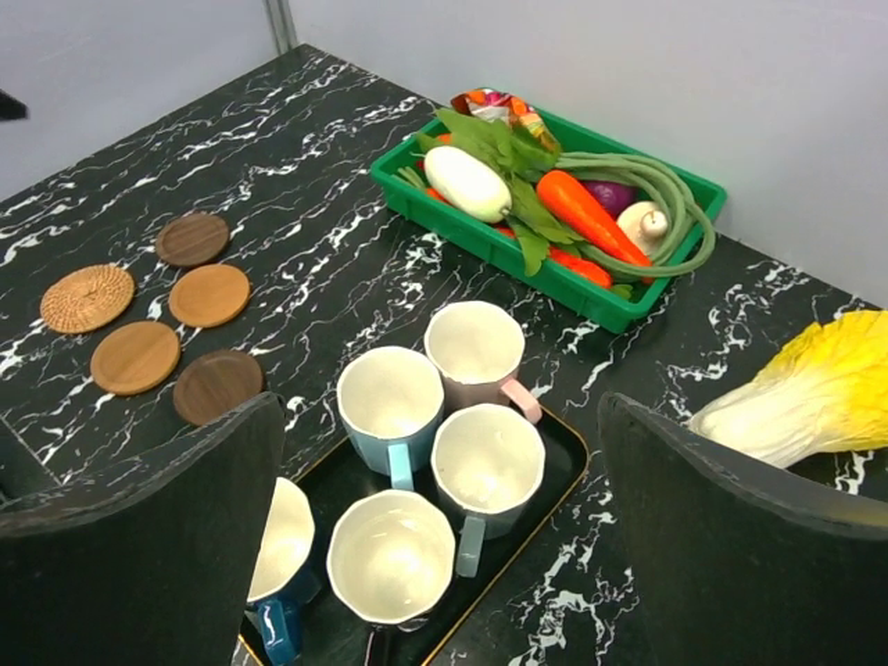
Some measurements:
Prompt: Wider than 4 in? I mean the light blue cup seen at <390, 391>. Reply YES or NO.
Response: NO.

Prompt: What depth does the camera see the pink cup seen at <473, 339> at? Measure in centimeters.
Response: 47.4 cm.

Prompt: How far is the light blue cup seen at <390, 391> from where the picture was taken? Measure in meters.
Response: 0.448 m.

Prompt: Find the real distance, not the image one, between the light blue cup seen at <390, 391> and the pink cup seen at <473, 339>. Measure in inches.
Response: 3.4 in.

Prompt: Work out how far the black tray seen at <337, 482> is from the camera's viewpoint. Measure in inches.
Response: 19.4 in.

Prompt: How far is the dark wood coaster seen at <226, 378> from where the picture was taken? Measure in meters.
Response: 0.557 m.

